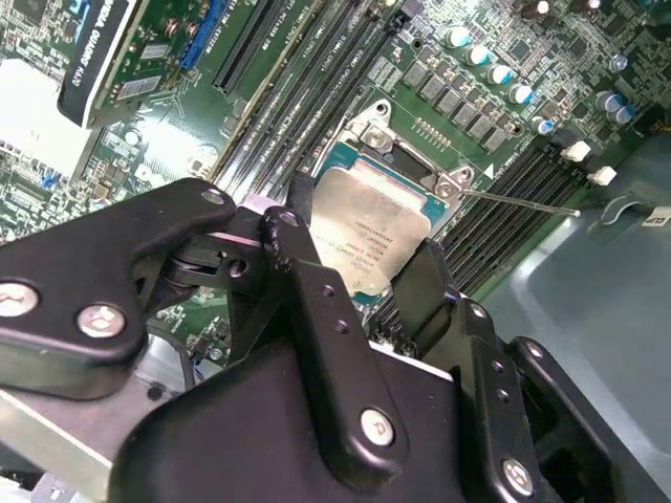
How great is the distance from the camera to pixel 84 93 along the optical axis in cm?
13.5

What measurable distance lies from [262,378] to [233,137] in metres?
0.167

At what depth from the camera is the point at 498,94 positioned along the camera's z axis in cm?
20.3

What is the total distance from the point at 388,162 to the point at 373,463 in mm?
177

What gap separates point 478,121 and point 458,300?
11.5cm

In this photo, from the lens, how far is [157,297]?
9.5 centimetres

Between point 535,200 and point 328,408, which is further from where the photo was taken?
point 535,200

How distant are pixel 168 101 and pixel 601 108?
21.3 centimetres

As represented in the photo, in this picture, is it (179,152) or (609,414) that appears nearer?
(609,414)

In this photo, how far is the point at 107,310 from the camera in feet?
0.199

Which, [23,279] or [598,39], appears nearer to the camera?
[23,279]

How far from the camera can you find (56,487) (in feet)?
0.740

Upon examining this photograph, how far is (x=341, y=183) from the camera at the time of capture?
13.6 cm

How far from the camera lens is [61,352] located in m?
0.053

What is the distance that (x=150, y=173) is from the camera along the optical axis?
0.219m

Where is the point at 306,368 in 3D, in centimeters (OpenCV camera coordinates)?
(-0.5, 2.0, 7.1)

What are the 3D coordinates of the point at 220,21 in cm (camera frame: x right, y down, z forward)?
(-5.2, -10.4, 18.8)
